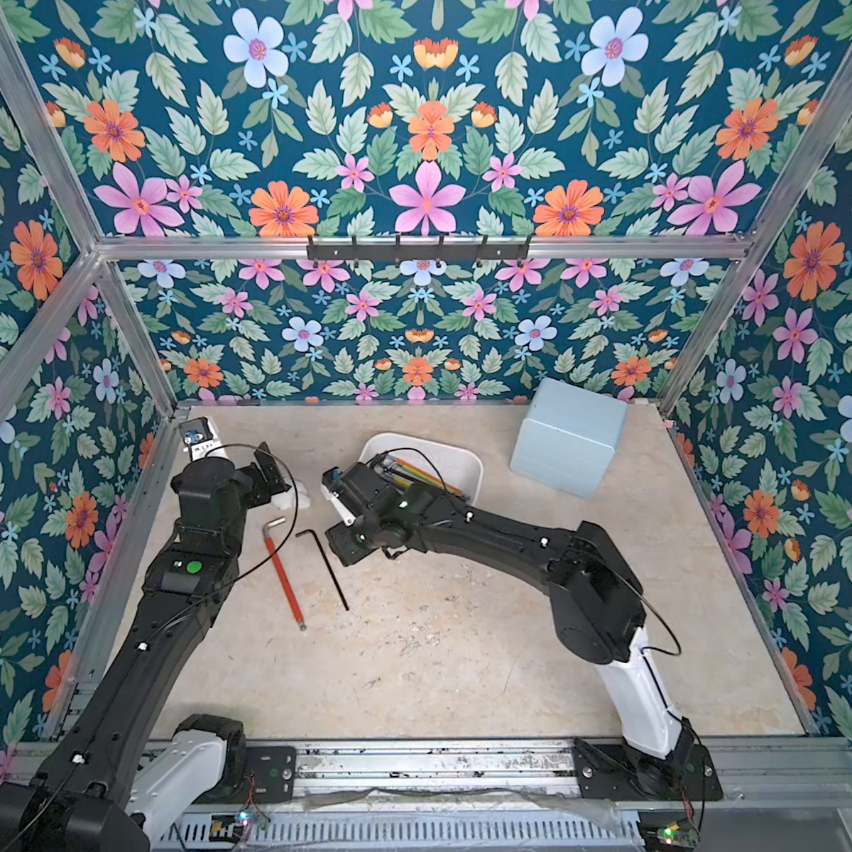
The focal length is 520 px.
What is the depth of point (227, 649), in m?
0.88
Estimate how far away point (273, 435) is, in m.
1.18
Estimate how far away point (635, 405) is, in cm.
123.7
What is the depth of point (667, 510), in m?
1.05
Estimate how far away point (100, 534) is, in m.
1.01
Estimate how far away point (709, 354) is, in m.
1.11
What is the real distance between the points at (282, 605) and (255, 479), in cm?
32.9
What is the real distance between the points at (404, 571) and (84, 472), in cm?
61.5
